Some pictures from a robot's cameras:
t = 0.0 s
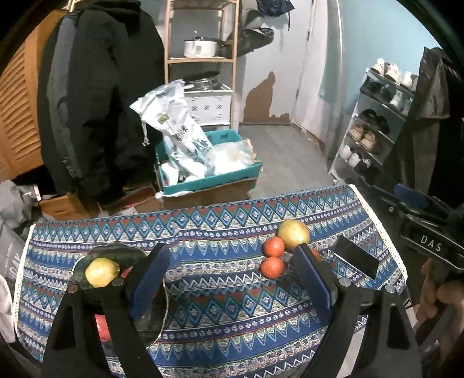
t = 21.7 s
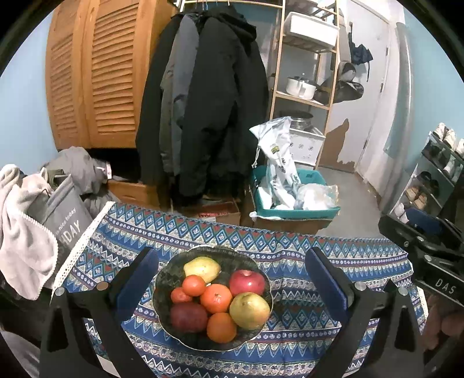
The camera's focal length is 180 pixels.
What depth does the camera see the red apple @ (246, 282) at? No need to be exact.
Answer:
~13 inches
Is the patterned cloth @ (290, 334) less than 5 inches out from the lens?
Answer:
no
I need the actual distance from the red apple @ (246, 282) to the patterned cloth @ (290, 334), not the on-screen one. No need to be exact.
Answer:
~6 inches
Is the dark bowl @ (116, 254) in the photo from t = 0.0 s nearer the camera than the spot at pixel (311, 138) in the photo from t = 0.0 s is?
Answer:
yes
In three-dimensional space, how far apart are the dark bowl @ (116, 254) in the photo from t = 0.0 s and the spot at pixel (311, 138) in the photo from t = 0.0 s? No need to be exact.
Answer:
~73 inches
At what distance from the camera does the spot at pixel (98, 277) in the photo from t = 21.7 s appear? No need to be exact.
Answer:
~12 inches
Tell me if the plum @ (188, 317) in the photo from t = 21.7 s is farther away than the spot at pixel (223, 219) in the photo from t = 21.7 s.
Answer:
no
